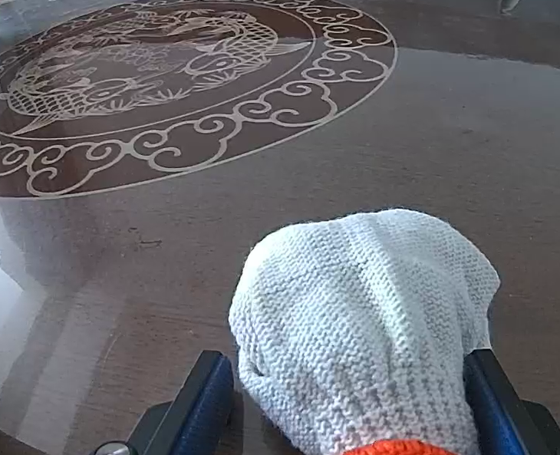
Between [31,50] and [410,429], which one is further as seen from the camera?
[31,50]

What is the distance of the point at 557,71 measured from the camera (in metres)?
0.271

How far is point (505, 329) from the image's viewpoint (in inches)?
5.21

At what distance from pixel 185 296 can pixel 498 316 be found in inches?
4.02

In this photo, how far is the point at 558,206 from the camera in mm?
172

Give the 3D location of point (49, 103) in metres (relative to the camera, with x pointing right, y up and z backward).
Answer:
(-0.153, 0.080, -0.276)

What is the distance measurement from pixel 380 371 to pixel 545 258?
0.103 m

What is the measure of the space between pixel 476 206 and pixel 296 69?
0.490 ft

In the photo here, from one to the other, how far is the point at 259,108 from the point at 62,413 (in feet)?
0.574

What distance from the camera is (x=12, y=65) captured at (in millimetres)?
351

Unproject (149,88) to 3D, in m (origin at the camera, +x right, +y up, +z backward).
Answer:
(-0.081, 0.084, -0.272)

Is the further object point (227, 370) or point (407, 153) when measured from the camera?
point (407, 153)

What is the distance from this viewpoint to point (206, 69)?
11.26 inches

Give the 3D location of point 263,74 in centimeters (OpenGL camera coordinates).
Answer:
(-1.1, 9.2, -27.3)

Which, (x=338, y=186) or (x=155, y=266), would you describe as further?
(x=338, y=186)

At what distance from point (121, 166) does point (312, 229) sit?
13.2 centimetres

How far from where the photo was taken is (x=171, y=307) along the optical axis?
0.494 feet

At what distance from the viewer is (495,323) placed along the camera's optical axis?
13.4 cm

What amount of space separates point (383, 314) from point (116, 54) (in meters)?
0.313

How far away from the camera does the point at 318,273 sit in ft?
0.338

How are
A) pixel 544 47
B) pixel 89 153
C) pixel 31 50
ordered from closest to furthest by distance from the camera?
pixel 89 153, pixel 544 47, pixel 31 50

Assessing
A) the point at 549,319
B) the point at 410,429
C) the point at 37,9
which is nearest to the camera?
the point at 410,429

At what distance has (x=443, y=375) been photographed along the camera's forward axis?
0.287 ft
